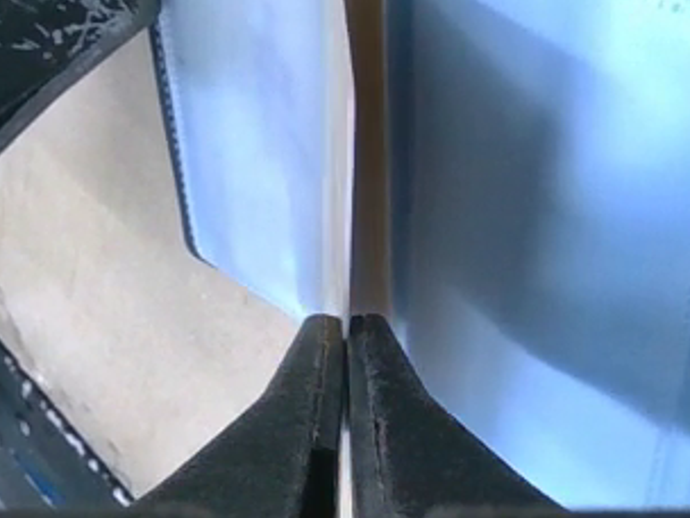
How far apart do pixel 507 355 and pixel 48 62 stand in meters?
0.10

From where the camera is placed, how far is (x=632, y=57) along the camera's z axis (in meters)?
0.12

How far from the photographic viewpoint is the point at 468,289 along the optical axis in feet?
0.53

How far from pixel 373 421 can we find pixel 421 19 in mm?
71

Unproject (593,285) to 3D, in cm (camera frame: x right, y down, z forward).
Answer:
(3.5, 0.4, 14.0)

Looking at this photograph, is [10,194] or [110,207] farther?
[10,194]

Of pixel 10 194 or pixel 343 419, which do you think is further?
pixel 10 194

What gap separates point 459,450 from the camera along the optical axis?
91mm

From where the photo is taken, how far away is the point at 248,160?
0.642ft

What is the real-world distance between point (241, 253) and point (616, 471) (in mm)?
96

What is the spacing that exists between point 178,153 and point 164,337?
0.09 metres

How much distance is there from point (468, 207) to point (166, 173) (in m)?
0.12

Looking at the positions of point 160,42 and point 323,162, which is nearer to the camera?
point 323,162

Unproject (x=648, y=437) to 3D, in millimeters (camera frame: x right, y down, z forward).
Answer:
(43, 25, 142)

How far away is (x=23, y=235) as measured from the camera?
14.06 inches

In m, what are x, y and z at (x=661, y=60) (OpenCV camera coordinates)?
(0.038, -0.024, 0.117)

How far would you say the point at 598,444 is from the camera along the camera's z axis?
15.1cm

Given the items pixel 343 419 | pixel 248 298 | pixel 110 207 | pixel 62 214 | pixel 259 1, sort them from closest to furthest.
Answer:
pixel 343 419 < pixel 259 1 < pixel 248 298 < pixel 110 207 < pixel 62 214

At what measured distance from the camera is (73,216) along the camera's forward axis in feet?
1.02

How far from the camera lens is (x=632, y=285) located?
13.4 cm

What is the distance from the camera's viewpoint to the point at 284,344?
0.24 meters

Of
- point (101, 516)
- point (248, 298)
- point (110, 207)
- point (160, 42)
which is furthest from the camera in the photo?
point (110, 207)
